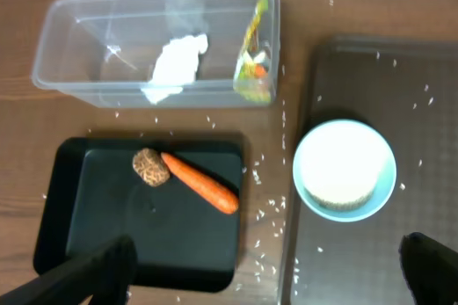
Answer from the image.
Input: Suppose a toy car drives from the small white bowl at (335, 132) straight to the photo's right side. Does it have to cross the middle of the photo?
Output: no
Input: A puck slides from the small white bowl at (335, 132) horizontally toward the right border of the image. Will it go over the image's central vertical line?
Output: no
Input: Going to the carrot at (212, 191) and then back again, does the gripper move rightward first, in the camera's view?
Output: no
